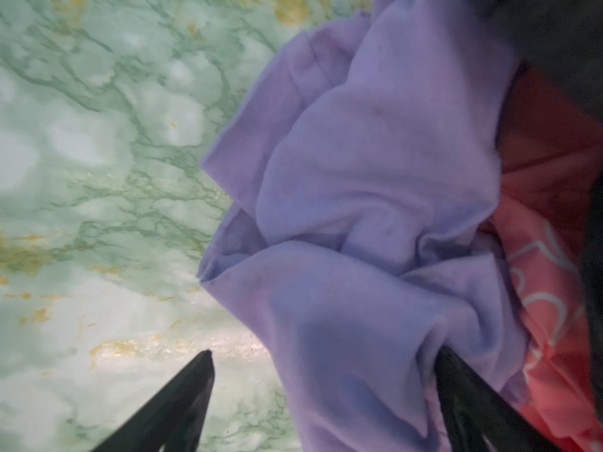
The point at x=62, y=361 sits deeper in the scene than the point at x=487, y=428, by 0.078 meters.
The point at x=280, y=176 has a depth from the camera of 0.101 meters.
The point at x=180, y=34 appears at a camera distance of 0.114 meters.
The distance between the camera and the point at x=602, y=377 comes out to 0.076 meters.
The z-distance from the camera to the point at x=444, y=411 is 0.084 meters.
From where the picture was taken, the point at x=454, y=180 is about 0.087 meters away.
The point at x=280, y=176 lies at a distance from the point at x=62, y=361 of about 0.144 meters.
